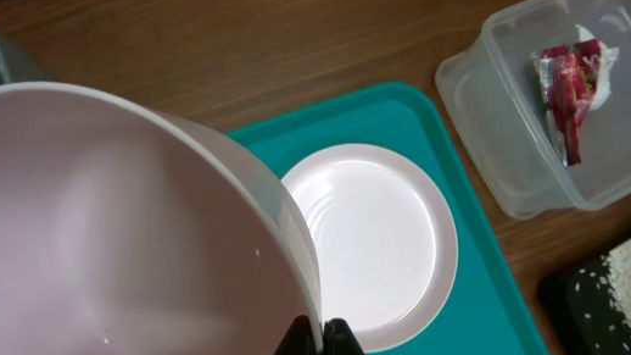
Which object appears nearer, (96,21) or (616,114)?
(96,21)

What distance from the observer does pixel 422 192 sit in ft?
1.252

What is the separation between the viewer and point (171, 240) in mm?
131

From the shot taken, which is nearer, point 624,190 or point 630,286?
point 624,190

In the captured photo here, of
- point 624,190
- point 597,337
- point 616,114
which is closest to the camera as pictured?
point 624,190

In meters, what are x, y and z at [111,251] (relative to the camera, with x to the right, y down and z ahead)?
(-0.068, 0.025, 0.131)

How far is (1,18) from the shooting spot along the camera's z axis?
0.366 meters

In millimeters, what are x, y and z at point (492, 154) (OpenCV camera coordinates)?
(182, -24, 404)

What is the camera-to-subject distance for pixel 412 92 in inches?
16.01

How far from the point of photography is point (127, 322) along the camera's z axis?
5.28 inches

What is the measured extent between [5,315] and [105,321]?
0.092 ft

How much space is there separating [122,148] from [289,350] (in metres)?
0.083

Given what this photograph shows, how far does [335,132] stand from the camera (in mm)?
396

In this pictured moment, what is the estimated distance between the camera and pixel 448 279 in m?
0.363

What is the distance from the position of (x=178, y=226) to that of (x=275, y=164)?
9.85 inches

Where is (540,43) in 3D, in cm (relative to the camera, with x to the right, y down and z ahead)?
(26.2, -15.6, 46.2)

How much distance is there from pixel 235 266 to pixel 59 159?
61 mm

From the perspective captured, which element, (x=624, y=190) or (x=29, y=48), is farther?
(x=29, y=48)

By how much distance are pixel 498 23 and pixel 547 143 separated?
0.357 ft

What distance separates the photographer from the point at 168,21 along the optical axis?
0.395 m

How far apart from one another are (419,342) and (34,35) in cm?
45.5

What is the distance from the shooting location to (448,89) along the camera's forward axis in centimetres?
42.3

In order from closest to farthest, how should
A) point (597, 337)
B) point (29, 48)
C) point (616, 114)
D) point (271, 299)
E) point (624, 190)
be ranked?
point (271, 299) → point (624, 190) → point (29, 48) → point (597, 337) → point (616, 114)
